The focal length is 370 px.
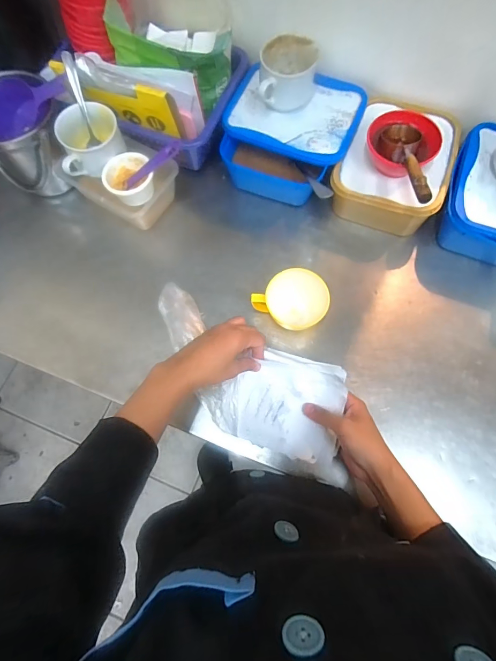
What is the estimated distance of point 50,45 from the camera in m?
0.598

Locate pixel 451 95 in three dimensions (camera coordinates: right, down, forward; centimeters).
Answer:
(31.3, -36.1, 57.1)

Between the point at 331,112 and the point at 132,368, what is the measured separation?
501 mm

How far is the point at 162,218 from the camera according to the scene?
0.619 meters

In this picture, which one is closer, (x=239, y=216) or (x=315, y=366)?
(x=315, y=366)

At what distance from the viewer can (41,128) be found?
518mm

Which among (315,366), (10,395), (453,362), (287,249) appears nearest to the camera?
(315,366)

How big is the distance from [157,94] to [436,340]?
521mm

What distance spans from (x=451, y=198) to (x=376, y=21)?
0.865 ft

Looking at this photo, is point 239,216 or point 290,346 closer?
point 290,346

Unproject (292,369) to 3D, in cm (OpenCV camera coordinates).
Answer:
(5.7, 5.1, 48.0)

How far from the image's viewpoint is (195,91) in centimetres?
55.6

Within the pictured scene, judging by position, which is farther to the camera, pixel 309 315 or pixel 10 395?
pixel 10 395

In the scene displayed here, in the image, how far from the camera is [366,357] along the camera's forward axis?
541 millimetres

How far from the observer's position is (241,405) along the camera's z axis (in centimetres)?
49.5

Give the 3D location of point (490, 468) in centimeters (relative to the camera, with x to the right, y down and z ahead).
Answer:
(32.2, 18.4, 49.2)

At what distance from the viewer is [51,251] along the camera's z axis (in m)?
0.613

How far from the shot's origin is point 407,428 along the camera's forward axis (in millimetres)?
509

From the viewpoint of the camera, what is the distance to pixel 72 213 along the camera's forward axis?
641 millimetres

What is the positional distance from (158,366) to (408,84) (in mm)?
574

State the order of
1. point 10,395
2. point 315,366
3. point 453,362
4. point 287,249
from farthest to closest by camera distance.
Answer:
point 10,395
point 287,249
point 453,362
point 315,366

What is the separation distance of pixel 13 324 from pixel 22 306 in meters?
0.031

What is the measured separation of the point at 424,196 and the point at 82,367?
0.517 m
